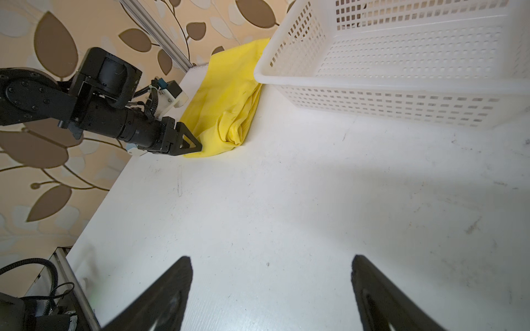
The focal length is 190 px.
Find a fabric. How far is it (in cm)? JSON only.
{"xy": [212, 112], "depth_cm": 49.8}
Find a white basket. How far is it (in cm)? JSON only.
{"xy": [431, 61], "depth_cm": 29.3}
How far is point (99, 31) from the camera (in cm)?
58.8
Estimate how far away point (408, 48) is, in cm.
32.3
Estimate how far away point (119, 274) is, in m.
0.394
